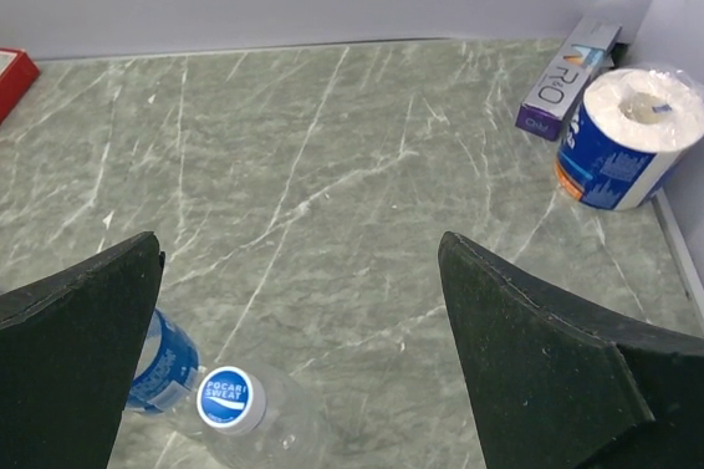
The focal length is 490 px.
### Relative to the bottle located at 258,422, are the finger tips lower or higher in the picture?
higher

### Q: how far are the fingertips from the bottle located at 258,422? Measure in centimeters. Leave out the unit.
14.5

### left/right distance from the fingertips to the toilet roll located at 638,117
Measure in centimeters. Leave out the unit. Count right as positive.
30.0

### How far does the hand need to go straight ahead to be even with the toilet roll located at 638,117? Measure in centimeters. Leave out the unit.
25.2

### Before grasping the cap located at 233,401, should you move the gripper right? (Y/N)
N

